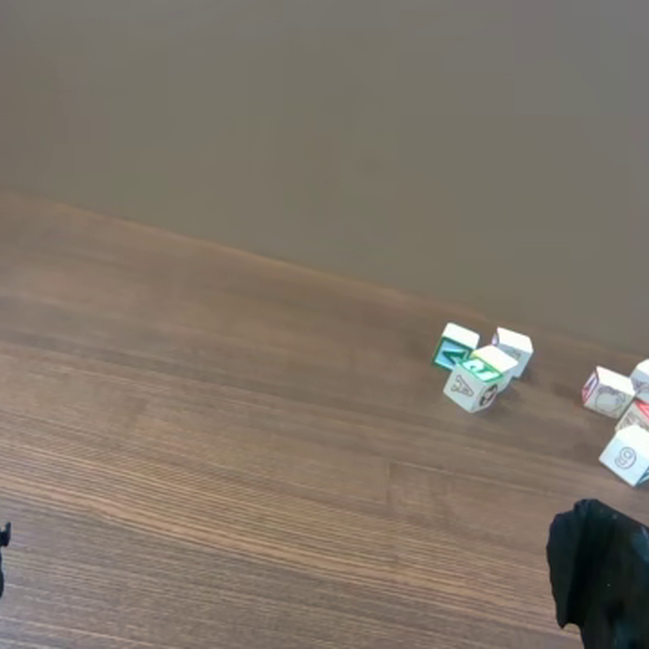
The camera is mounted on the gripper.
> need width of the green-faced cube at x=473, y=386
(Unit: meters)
0.035 m
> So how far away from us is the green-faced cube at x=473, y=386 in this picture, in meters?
0.453 m
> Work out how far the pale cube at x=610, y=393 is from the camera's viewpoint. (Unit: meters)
0.495 m
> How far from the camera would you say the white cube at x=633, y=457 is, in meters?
0.421 m
